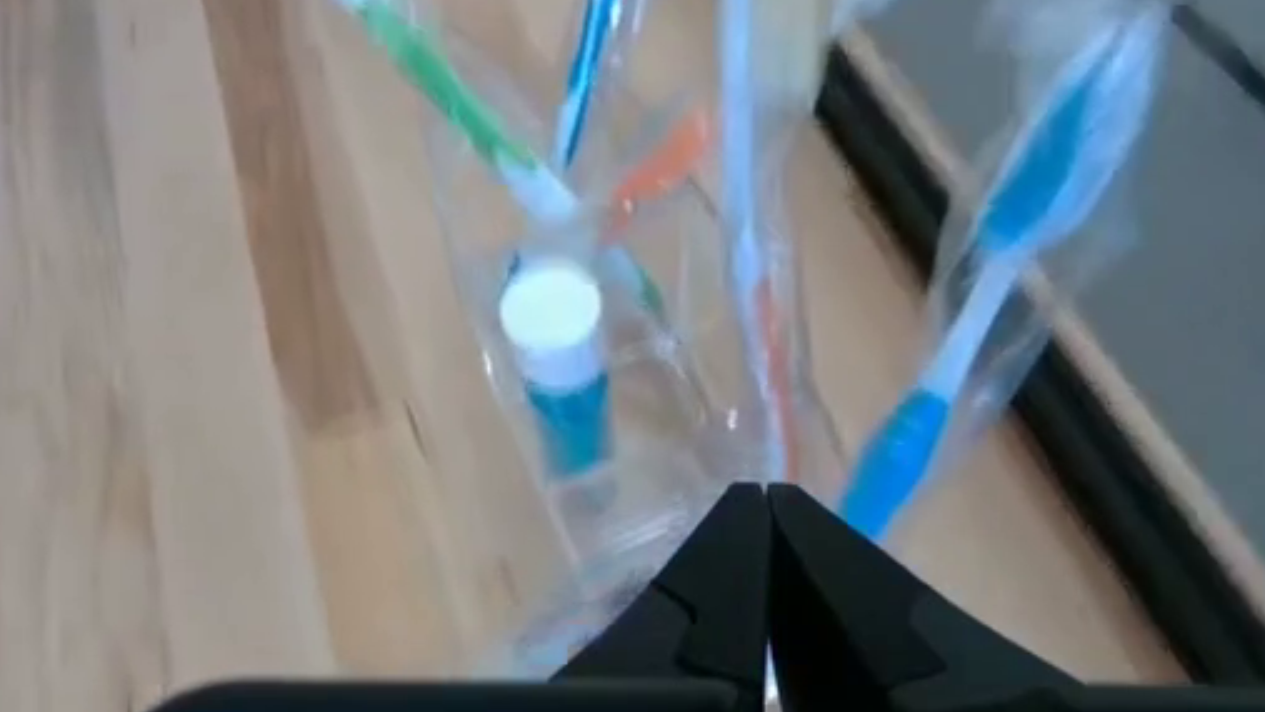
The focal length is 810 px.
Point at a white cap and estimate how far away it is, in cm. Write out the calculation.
Position in the image: (551, 308)
Endpoints: (551, 261), (551, 390)
Size in the image = 390 - 261 = 129 px
True size ≈ 2.9 cm
Depth = focal length * true size / size in the image = 810 * 2.9 / 129 = 18.2 cm
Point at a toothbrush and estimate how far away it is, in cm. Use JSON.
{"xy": [396, 33], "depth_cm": 21.2}
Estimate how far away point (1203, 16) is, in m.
1.71
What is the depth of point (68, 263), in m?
0.29
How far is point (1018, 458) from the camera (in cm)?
26.9
